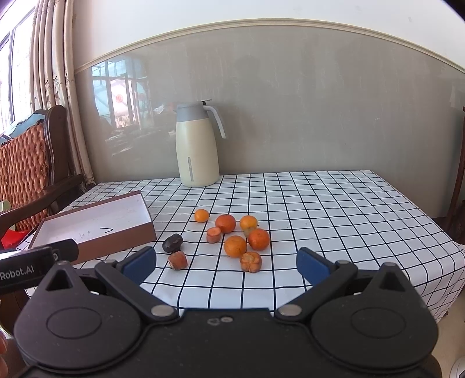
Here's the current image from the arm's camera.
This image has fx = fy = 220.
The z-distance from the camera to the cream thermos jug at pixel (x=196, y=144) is 64 centimeters.
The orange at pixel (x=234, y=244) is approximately 4 centimeters in width.
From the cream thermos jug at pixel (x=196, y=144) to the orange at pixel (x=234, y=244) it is 38 centimeters.
